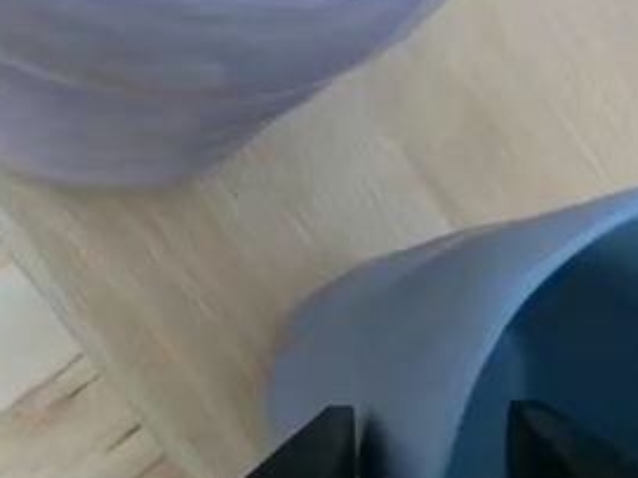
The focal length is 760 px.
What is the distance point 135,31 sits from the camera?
0.228ft

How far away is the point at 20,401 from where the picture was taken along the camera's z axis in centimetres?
29.4

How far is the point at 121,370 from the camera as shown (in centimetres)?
16.7

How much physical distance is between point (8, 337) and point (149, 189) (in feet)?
0.52

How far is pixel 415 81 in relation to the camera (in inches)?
7.62

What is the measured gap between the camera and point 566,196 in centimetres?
20.9

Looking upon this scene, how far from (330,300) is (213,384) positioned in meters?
0.04

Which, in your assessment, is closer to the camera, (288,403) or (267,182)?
(288,403)

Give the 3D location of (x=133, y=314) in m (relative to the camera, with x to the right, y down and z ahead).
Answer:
(-0.040, 0.017, 0.168)

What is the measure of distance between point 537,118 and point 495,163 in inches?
0.73

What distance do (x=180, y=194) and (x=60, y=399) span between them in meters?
0.16

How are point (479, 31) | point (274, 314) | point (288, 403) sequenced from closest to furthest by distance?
point (288, 403) < point (274, 314) < point (479, 31)

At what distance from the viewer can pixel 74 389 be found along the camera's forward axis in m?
0.30

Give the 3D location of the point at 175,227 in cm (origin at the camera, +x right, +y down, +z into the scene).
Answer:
(-3.2, -0.2, 17.2)

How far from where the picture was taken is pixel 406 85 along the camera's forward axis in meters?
0.19

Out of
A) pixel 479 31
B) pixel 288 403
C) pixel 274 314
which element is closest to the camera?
pixel 288 403

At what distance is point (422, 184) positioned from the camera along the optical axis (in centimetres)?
19.4

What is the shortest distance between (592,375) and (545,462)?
0.08 meters

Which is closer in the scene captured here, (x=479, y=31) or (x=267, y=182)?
(x=267, y=182)

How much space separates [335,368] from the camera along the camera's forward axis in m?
0.13

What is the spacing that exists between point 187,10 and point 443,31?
140 millimetres

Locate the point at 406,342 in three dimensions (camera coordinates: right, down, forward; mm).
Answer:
(12, 14, 104)
